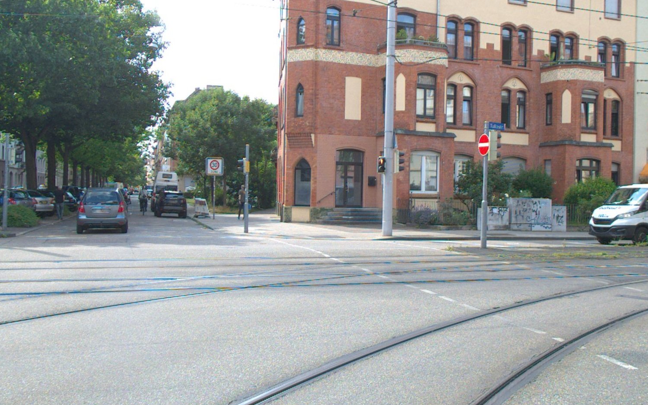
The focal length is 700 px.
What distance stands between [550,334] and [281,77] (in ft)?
121

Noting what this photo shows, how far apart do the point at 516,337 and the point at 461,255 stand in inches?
415

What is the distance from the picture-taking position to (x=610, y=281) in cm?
1310

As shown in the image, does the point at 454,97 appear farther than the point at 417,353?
Yes

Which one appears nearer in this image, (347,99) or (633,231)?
(633,231)

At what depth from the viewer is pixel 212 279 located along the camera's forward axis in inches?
473

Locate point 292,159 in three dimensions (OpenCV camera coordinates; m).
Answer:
(-1.58, -2.04, 35.23)

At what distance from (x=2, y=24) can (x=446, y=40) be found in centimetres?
2196

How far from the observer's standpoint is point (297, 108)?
34.9 meters

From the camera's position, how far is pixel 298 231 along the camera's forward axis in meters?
29.0

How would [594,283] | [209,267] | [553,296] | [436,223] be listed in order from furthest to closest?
[436,223]
[209,267]
[594,283]
[553,296]

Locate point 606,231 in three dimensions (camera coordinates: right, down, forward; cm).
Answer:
(1024, 98, 2584)

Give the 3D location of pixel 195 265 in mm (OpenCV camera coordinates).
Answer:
(-2643, 1231, 14288)

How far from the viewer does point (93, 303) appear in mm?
9209

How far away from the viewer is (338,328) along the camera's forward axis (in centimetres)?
784

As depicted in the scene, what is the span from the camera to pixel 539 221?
3231cm

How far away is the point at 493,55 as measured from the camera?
38968mm

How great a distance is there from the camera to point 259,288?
11.1 meters

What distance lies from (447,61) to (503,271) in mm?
22957

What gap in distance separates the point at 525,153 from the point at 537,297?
30.5 meters

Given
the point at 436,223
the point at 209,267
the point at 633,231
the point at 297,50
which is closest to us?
the point at 209,267

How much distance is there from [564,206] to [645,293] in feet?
71.9

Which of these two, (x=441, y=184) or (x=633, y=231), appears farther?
(x=441, y=184)
